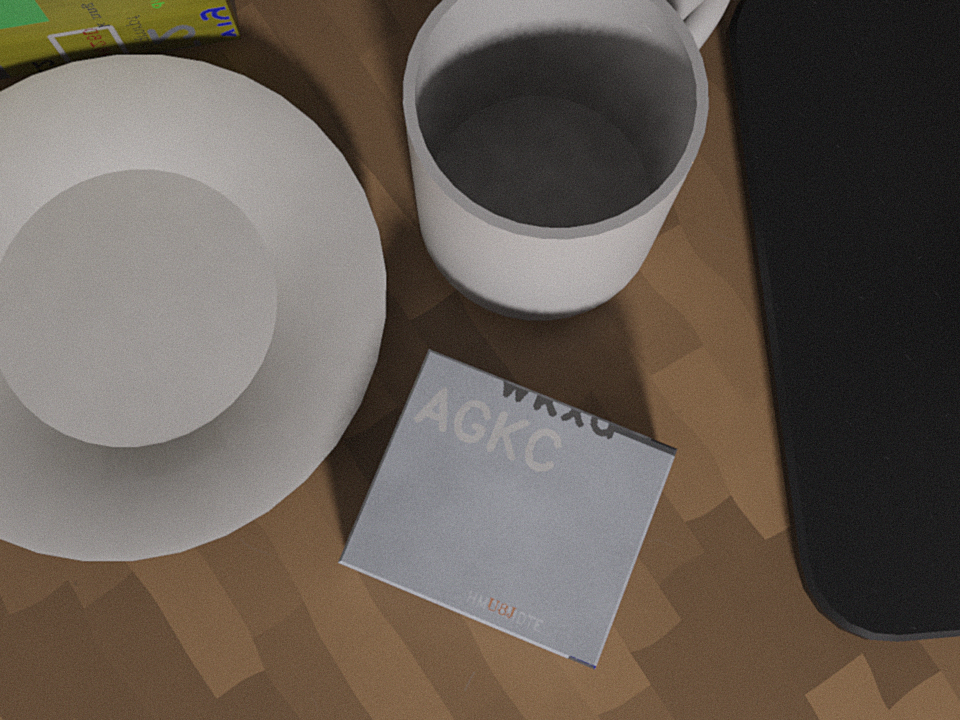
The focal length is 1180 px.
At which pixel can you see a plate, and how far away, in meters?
(172,305), 0.373 meters

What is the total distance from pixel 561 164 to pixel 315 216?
0.082 meters

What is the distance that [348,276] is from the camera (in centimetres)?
36.7

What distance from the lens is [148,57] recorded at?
38.0 centimetres

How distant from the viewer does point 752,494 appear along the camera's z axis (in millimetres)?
366

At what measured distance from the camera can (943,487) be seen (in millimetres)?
357

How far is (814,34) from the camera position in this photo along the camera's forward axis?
15.26 inches

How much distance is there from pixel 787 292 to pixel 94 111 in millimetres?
229

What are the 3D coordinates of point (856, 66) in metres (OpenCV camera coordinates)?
(0.123, -0.096, 0.385)

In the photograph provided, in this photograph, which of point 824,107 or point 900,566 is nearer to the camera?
point 900,566

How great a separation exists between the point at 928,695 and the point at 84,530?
10.13 inches

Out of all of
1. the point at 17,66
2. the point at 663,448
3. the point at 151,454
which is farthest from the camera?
the point at 17,66

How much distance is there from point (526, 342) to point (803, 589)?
11.4 cm

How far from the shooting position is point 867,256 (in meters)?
0.372

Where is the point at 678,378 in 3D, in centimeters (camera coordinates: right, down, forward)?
(6.3, 0.6, 37.4)

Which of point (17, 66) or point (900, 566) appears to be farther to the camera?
point (17, 66)

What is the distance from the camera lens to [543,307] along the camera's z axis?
361 mm

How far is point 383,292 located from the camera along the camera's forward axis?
364mm
